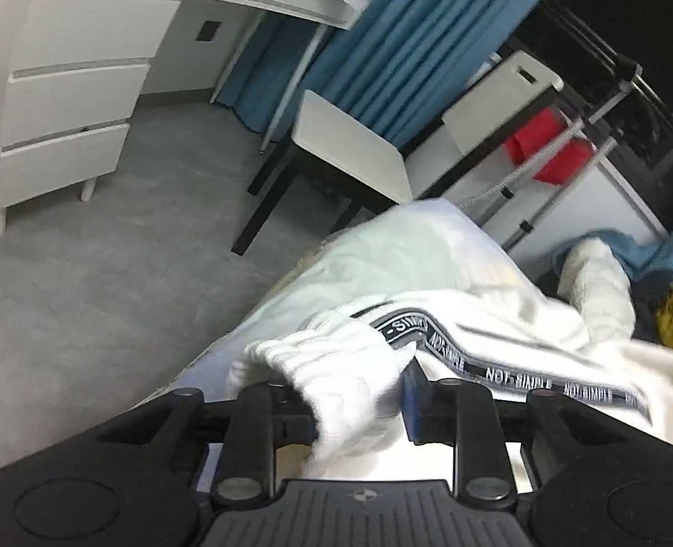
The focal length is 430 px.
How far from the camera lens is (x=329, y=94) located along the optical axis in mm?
1669

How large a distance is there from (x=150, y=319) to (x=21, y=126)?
553mm

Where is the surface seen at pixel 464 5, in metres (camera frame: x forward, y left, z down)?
(1.322, -0.466, -1.010)

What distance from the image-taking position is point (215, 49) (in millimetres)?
1571

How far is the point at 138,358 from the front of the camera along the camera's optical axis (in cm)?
88.1

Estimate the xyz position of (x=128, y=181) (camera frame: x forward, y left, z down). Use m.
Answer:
(1.210, 0.659, -0.283)

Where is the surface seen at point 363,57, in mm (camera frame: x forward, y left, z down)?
(1569, -99, -877)

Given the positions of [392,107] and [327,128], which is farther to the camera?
[392,107]

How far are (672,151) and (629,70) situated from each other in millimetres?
621

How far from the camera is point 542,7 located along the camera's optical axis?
1337 mm

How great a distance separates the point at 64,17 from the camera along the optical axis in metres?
0.572

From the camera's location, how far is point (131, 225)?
1.118 m

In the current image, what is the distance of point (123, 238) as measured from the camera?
3.523ft

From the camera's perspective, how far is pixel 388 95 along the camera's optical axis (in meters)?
1.553

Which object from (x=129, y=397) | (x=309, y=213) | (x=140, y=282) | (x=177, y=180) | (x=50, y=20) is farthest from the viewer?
(x=309, y=213)

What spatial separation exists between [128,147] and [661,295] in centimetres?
191.1

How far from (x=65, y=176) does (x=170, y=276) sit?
0.397 metres

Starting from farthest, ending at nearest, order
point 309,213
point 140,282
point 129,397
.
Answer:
point 309,213
point 140,282
point 129,397

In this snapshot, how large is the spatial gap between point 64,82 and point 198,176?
2.398ft

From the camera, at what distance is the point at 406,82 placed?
1518mm

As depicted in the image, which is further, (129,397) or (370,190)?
(370,190)

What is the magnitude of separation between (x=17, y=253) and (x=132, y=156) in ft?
1.893

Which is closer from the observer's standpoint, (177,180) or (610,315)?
(610,315)
